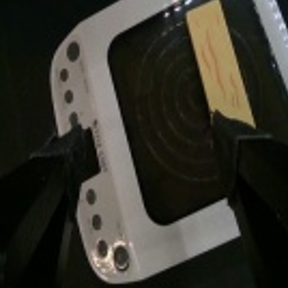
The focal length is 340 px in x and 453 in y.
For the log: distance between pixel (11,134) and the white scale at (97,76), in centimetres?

8.2 cm

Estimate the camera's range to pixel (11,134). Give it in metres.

0.274 m

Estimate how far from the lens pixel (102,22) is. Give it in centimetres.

26.3 cm

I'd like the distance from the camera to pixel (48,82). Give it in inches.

10.7 in

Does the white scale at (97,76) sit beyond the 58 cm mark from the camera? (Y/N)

N

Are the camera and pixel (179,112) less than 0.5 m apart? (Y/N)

Y

